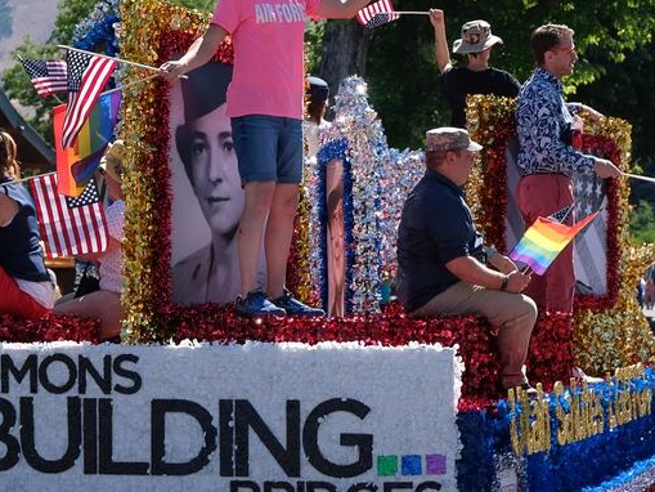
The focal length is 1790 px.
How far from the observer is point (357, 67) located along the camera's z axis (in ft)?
107

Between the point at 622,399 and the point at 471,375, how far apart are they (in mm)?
2159

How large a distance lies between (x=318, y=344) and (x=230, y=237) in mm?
1581

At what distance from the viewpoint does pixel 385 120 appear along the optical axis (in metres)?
41.2

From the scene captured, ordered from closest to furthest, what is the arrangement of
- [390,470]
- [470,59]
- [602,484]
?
1. [390,470]
2. [602,484]
3. [470,59]

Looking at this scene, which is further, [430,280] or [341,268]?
[341,268]

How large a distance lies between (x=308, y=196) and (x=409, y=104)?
99.7ft

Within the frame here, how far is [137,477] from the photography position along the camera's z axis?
8.37 metres

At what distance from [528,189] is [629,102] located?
38185 millimetres

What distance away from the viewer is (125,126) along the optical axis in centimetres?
884

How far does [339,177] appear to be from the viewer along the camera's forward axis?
12.1 m

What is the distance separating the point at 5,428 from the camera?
854 centimetres

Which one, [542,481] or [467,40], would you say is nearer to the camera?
[542,481]

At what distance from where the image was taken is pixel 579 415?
9292 mm

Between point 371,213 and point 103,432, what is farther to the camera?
point 371,213

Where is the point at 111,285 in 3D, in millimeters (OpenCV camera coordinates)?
(-1235, 224, 10207)

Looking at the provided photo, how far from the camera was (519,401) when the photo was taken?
8317 millimetres

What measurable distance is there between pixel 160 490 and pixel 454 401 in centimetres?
146

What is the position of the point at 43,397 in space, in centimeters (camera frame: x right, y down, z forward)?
(-136, 72, 850)

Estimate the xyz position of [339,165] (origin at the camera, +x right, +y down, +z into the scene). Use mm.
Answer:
(78, -543, 12128)

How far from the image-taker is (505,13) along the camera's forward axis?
118 ft

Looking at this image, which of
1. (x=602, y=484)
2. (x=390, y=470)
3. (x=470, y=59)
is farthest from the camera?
(x=470, y=59)

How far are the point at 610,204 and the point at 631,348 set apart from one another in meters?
0.99
